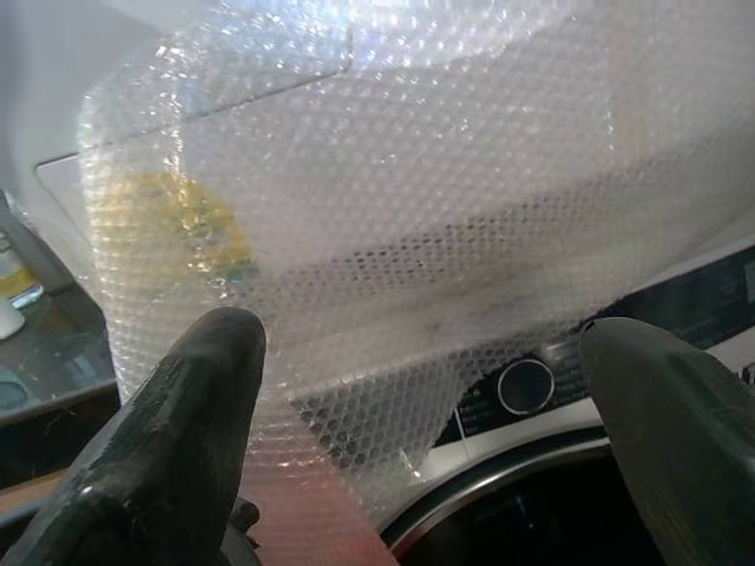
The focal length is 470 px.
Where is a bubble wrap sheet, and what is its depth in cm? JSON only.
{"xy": [422, 183], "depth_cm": 25.8}
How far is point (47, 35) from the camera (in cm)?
20.7
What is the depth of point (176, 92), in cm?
21.7
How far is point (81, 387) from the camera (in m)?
0.452
